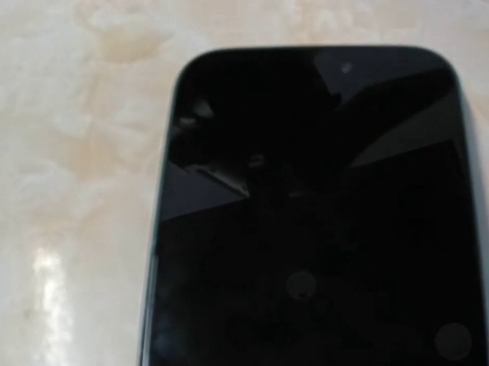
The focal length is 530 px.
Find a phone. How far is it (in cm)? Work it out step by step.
Position in the image: (315, 356)
Endpoints: (150, 267), (482, 267)
Apparent size = 482 − 150 = 332 px
Physical size ≈ 7.0 cm
Distance from the camera = focal length × physical size ÷ apparent size = 530 × 7.0 ÷ 332 = 11.2 cm
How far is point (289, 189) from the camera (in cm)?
11.4
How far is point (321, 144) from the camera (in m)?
0.12
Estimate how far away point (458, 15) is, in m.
0.15
